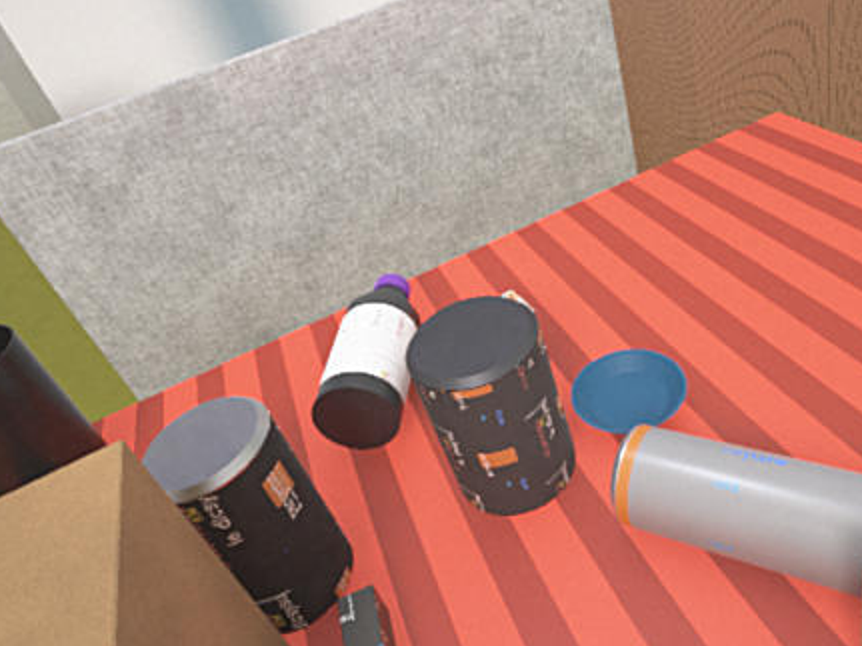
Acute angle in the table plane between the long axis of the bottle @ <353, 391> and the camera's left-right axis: 83 degrees
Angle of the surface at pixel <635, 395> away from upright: 90 degrees
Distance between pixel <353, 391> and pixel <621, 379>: 17.6 centimetres
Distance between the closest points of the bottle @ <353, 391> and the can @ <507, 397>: 4.4 centimetres
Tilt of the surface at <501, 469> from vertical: 0 degrees
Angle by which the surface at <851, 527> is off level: 31 degrees
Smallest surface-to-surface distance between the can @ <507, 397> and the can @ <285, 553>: 7.1 centimetres
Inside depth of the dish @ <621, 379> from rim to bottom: 1.0 centimetres
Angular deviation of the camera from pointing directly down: 55 degrees
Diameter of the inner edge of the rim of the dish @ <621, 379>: 7.0 centimetres
